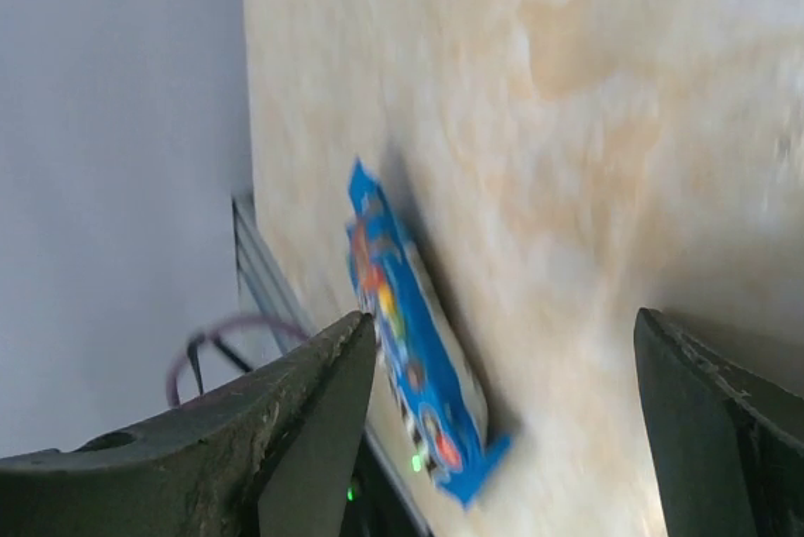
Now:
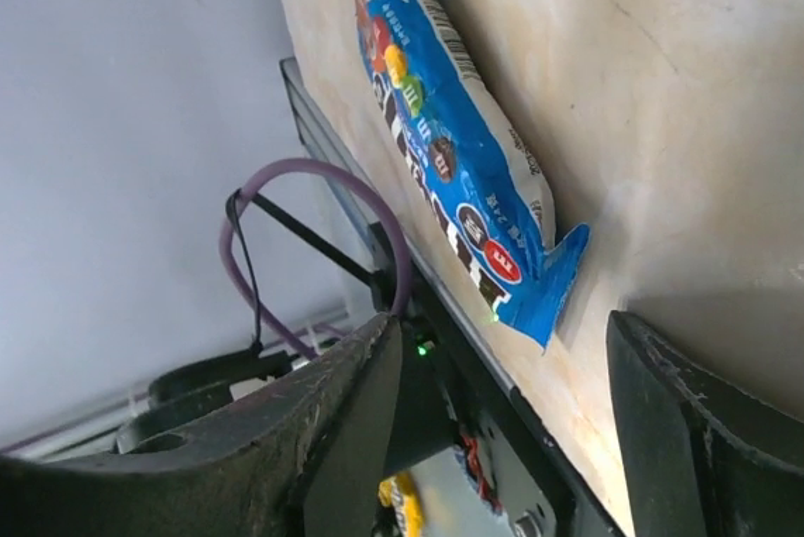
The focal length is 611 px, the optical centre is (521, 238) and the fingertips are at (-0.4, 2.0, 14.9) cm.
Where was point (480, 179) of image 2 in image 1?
[441, 397]
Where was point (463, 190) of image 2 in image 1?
[427, 401]
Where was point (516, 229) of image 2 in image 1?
[462, 431]
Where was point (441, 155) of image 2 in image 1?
[414, 374]
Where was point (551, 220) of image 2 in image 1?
[484, 425]
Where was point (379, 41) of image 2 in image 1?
[375, 280]
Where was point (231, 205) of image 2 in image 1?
[193, 348]
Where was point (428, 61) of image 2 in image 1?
[412, 306]
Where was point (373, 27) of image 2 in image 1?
[372, 270]
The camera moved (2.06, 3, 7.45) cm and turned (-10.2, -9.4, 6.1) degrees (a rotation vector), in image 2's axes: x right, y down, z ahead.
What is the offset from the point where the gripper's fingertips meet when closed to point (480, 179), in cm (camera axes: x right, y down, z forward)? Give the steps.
Match in image 1: (441, 397)
Lens distortion: small
Corrected for the turn = (441, 397) rotated by (10.2, 9.4, -6.1) degrees = (554, 286)
Parallax in y = 286 - 179 = 107 px
Pixels from centre = 286 - 238 = 48 px
Depth = (focal length * move down - pixels from centre * move ahead) / parallax = (611 * 3 - 48 * 7.45) / 107 = (1833 - 357.6) / 107 = 1475.4 / 107 = 13.8 cm
Right of the camera = (x - centre x) * depth / focal length = (480 - 521) * 13.8 / 611 = -0.9 cm
Down from the camera = (y - centre y) * depth / focal length = (179 - 238) * 13.8 / 611 = -1.3 cm
Offset = (right, down, depth) - fingertips = (-0.9, -1.3, 13.8) - (-0.4, 2.0, 14.9) = (-0.5, -3.3, -1.1) cm
Is that point where the fingertips would close? no
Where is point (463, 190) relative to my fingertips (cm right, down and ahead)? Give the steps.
Match in image 1: (427, 401)
Lens distortion: small
Corrected for the turn = (427, 401) rotated by (10.2, 9.4, -6.1) degrees = (541, 291)
Parallax in y = 291 - 190 = 101 px
Pixels from centre = 291 - 238 = 53 px
Depth = (focal length * move down - pixels from centre * move ahead) / parallax = (611 * 3 - 53 * 7.45) / 101 = (1833 - 394.85) / 101 = 1438.15 / 101 = 14.2 cm
Right of the camera = (x - centre x) * depth / focal length = (463 - 521) * 14.2 / 611 = -1.3 cm
Down from the camera = (y - centre y) * depth / focal length = (190 - 238) * 14.2 / 611 = -1.1 cm
Offset = (right, down, depth) - fingertips = (-1.3, -1.1, 14.2) - (-0.4, 2.0, 14.9) = (-0.9, -3.1, -0.7) cm
Is that point where the fingertips would close? no
